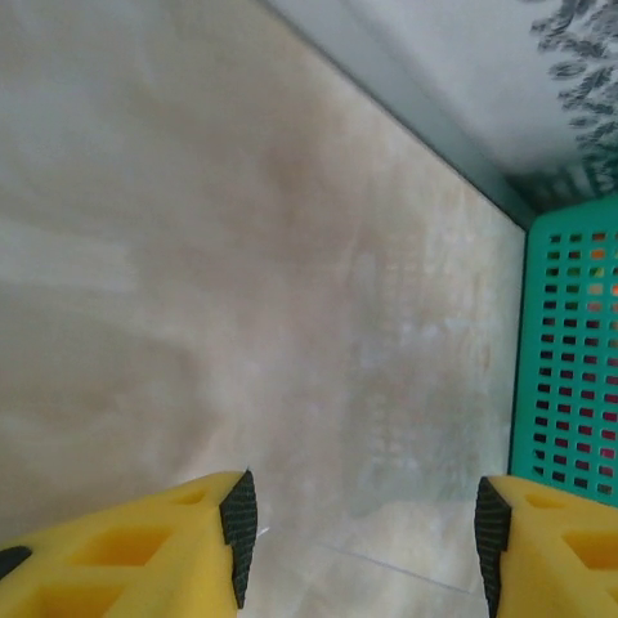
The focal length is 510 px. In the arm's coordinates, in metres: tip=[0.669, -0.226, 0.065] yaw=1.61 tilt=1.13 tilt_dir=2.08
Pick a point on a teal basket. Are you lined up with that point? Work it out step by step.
Teal basket: at (612, 406)
Spot straight below the gripper: (224, 467)
Gap right in the picture ≈ 0.243 m
Gap up in the picture ≈ -0.025 m (as if seen from straight overhead; perspective puts the point's pixel above the landing spot)
Picture right, in the arm's axes = (cos(yaw), sin(yaw)) = (cos(1.61), sin(1.61)) = (-0.039, 0.999)
Picture up, in the arm's axes = (-sin(yaw), cos(yaw)) = (-0.999, -0.039)
Move = gap right * picture right + gap up * picture up = 0.243 * (-0.039, 0.999) + (-0.025) * (-0.999, -0.039) = (0.015, 0.244) m
New position = tip + move = (0.669, -0.226) + (0.015, 0.244) = (0.684, 0.018) m
Length of the move = sqrt(0.015^2 + 0.244^2) = 0.244 m
Lined up (within 0.02 m)? 0.244 >= 0.02, so no
